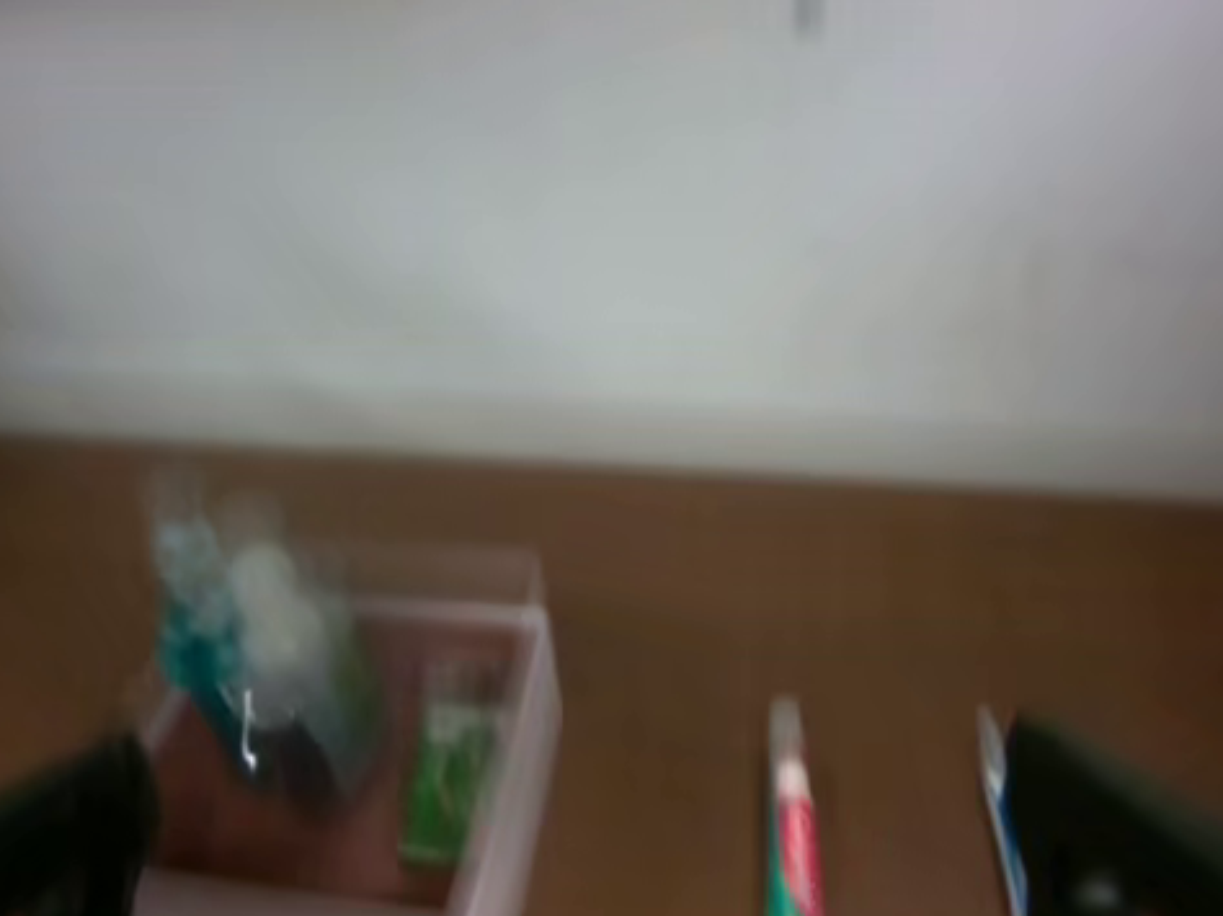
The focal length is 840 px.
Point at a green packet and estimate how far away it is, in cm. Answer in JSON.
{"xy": [463, 710], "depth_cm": 49.2}
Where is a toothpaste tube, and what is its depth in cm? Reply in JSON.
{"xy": [795, 852], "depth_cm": 41.1}
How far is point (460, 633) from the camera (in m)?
0.483
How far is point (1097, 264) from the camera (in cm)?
52.0
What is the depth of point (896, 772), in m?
0.460
